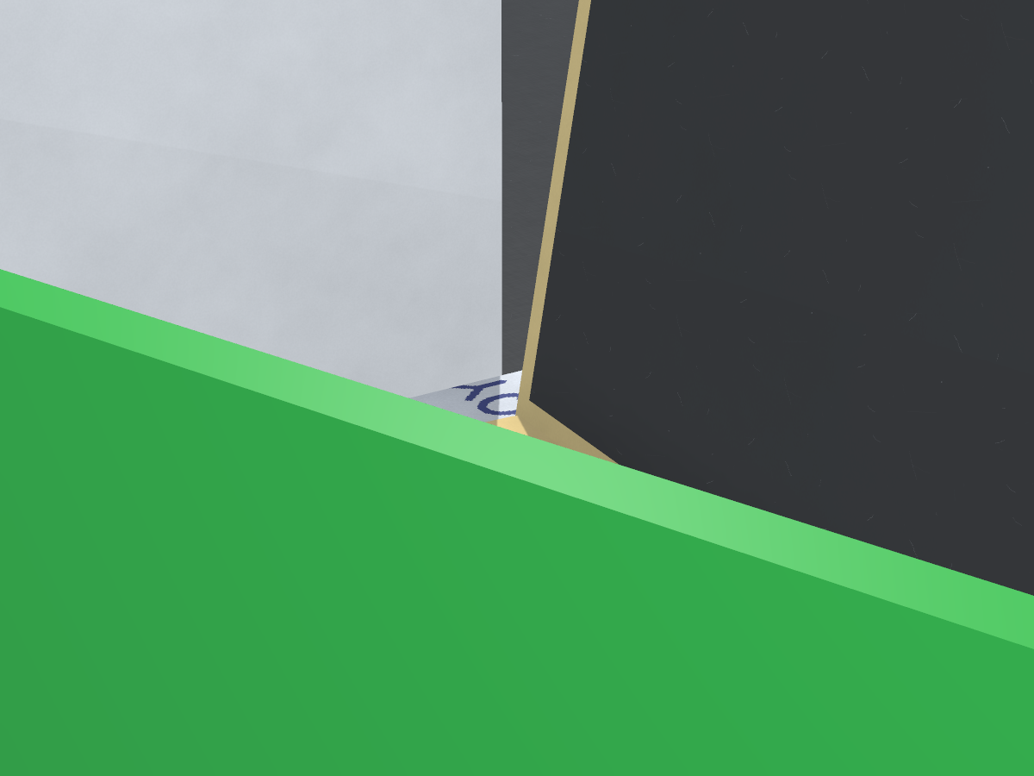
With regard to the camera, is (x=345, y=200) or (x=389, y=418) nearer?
(x=389, y=418)

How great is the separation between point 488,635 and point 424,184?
0.607 metres

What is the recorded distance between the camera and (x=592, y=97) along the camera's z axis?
793 mm

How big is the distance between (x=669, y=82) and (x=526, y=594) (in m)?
0.461

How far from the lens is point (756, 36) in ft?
2.316

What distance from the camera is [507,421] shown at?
84.2 centimetres

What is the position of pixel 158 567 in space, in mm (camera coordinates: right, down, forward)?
(-59, 30, 362)

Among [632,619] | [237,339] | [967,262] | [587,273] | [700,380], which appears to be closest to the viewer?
[632,619]

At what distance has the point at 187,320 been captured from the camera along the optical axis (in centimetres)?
87.2

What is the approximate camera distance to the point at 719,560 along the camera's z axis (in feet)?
0.942

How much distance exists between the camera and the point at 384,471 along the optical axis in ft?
1.053

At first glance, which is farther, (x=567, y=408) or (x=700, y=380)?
(x=567, y=408)

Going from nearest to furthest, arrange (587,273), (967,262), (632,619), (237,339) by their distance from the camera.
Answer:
1. (632,619)
2. (967,262)
3. (587,273)
4. (237,339)

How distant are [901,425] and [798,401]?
0.050 meters

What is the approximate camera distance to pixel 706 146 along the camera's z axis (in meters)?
0.732

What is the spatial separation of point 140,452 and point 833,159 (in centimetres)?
36.4

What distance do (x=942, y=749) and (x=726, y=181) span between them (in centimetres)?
46.3

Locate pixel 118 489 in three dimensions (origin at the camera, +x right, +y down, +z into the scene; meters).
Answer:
(-0.066, 0.017, 0.362)

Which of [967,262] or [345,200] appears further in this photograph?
[345,200]

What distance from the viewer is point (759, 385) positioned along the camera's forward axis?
0.710 m

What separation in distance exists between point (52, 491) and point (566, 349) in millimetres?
452

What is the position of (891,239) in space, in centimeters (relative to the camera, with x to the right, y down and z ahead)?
(11.1, -4.4, 65.1)

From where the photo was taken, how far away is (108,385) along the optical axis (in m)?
0.355
